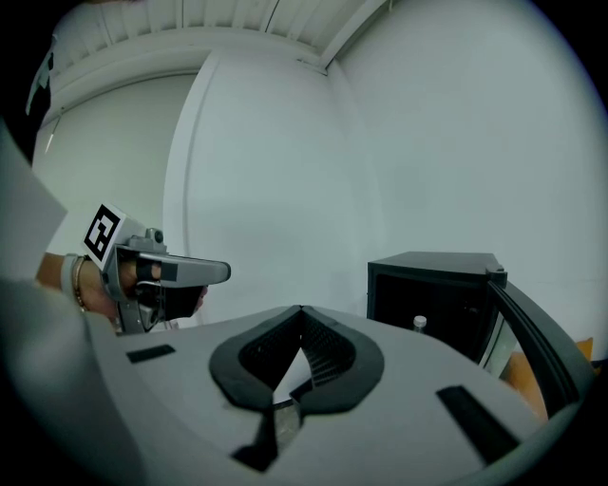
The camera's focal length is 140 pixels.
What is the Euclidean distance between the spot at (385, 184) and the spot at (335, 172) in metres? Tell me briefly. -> 0.303 metres or so.
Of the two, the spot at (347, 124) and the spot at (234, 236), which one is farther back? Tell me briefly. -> The spot at (347, 124) sits farther back.
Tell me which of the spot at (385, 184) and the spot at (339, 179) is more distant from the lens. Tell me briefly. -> The spot at (339, 179) sits farther back.
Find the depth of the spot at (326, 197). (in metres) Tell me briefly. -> The spot at (326, 197) sits about 0.790 metres away.
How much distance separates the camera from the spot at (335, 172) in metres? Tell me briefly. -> Its depth is about 0.828 metres.
